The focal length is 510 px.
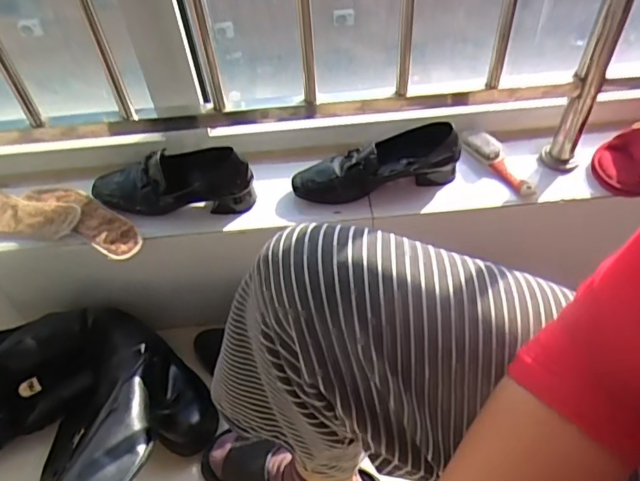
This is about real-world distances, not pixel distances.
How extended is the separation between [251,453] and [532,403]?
52.0 centimetres

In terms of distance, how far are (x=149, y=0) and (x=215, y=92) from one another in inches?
5.46

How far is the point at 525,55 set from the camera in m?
0.832

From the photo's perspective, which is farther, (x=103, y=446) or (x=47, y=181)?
(x=47, y=181)

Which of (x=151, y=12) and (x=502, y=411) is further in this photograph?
(x=151, y=12)

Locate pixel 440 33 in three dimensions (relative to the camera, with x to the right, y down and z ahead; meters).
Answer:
(0.214, -0.368, 0.910)

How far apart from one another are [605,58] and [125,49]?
65.7 centimetres

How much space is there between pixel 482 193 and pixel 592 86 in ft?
0.672

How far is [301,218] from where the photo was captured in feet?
2.617

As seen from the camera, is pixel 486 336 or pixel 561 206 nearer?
pixel 486 336

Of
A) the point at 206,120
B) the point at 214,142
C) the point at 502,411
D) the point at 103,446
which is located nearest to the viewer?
the point at 502,411

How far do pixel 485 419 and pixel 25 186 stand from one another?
83.8 centimetres

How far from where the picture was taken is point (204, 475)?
2.531 ft

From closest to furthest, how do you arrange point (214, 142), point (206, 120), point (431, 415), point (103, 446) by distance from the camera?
point (431, 415) → point (103, 446) → point (206, 120) → point (214, 142)

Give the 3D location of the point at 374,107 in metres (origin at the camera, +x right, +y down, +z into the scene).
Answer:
(0.079, -0.193, 0.742)

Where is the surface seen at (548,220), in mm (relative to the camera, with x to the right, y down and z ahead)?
(352, -31, 789)

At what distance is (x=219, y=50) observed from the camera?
85.0cm

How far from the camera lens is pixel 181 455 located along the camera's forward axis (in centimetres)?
78.1

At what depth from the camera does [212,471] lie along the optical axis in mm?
758

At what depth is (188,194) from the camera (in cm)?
76.2

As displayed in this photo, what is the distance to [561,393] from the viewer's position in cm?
30.5

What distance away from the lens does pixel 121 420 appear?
672 mm

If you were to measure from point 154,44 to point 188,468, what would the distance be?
624 mm
